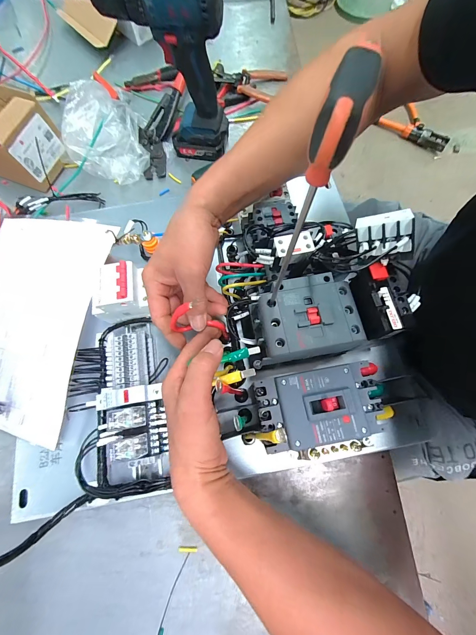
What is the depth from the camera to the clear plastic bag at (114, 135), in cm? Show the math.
Opposite edges: (92, 79), (92, 174)
True size parallel to the image plane ≈ 16.0 cm
Apparent size = 174 - 79 = 95 px
Focal length ≈ 260 px
Depth = focal length * true size / apparent size = 260 * 16.0 / 95 = 43.8 cm
